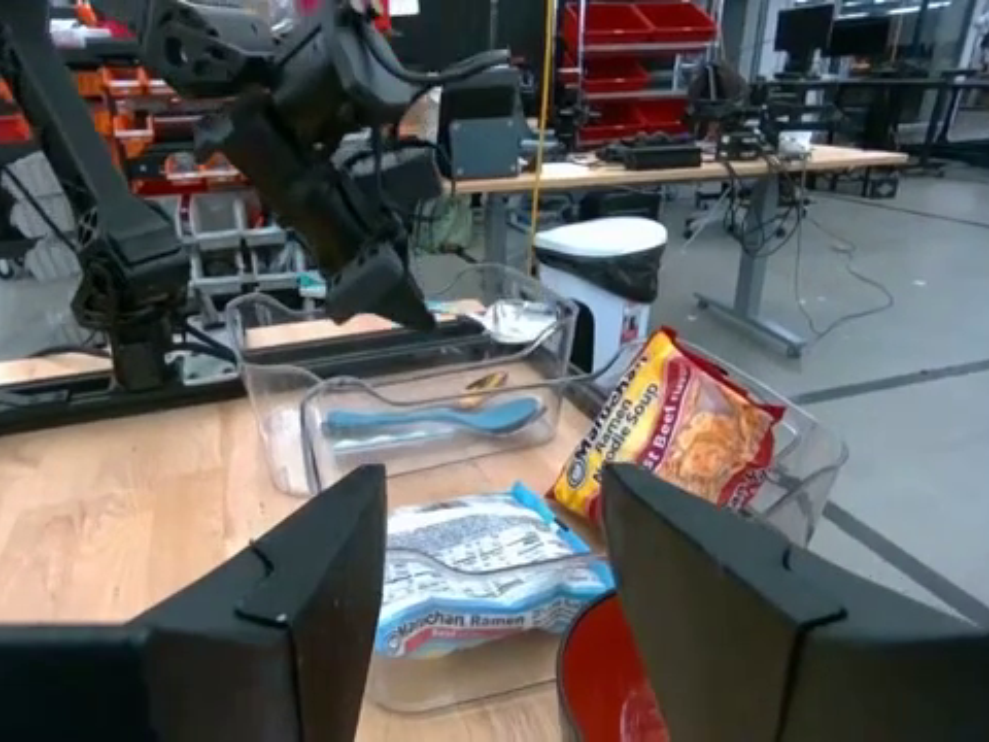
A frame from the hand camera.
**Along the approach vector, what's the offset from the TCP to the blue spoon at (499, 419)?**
approx. 37.3 centimetres

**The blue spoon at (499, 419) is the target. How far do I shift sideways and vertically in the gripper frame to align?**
4.4 centimetres to the right, then 15.8 centimetres down

